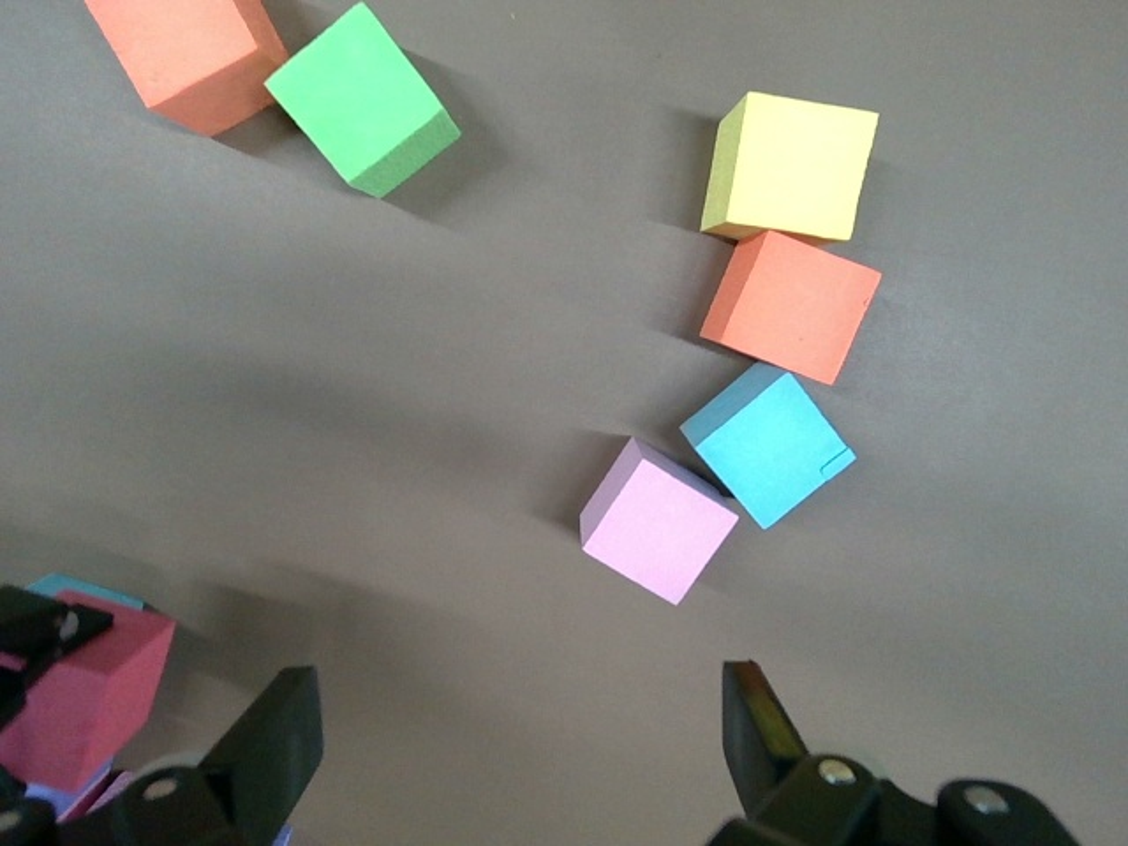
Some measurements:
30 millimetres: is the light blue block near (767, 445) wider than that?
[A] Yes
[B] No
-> [A]
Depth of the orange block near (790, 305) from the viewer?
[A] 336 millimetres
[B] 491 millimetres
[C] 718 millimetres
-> [A]
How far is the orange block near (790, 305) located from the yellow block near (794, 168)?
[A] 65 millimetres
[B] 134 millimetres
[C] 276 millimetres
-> [A]
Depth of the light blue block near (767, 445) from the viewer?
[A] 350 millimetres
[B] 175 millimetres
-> [A]
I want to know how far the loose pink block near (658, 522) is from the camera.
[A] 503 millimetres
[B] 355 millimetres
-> [B]
